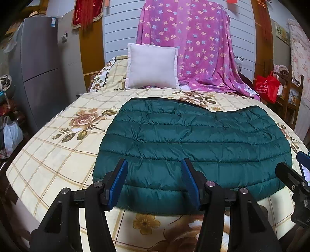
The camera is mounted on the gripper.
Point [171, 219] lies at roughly 6 inches from the camera.
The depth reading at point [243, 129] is 9 inches.
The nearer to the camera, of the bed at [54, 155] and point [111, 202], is point [111, 202].
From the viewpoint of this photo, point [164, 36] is 32 inches away.
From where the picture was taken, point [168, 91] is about 29 inches away.
